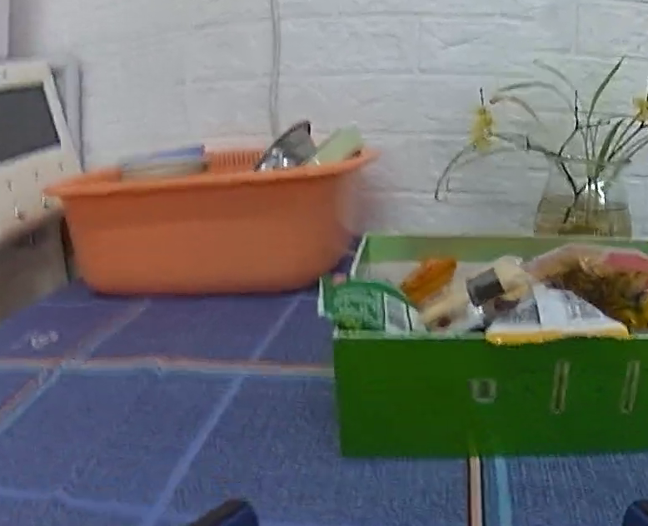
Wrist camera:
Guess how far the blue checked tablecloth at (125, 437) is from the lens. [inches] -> 13.6 inches.
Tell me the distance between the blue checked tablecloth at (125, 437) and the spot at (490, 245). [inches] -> 11.9 inches.
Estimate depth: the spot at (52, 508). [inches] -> 11.1 inches.
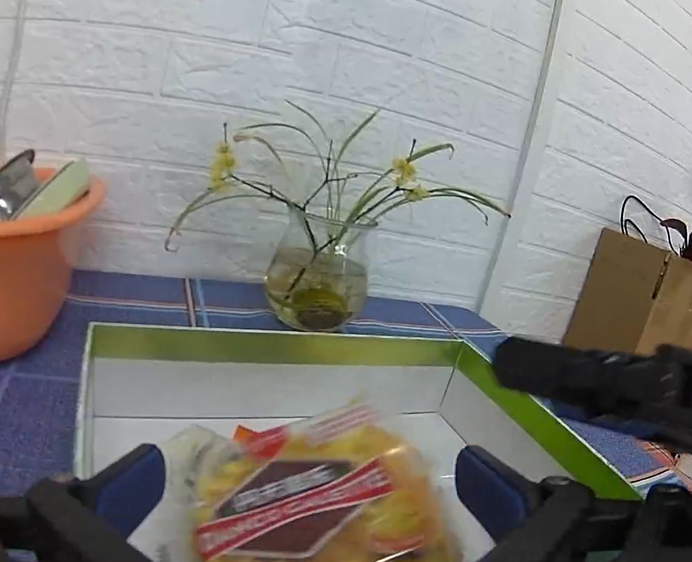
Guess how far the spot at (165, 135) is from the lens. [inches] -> 20.6 inches.
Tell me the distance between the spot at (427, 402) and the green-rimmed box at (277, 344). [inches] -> 5.6 inches.
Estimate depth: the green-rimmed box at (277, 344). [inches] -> 12.9 inches.
